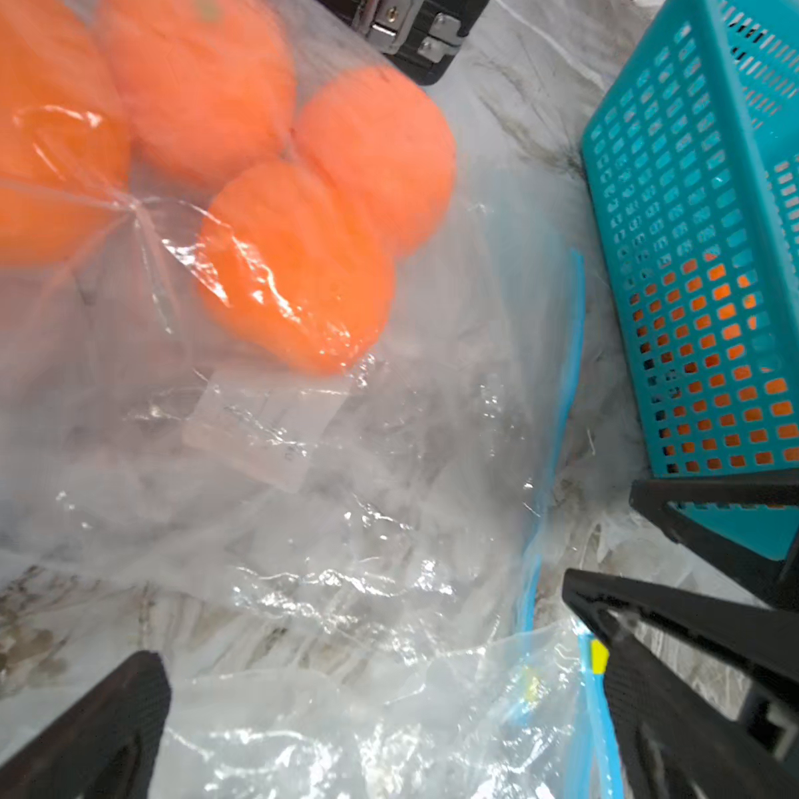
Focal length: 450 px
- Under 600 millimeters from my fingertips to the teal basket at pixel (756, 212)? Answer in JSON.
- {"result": true}
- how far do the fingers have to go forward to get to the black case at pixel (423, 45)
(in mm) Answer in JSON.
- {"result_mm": 228}
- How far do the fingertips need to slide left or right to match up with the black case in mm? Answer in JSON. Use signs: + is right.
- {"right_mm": 19}
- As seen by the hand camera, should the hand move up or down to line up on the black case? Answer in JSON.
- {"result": "up"}
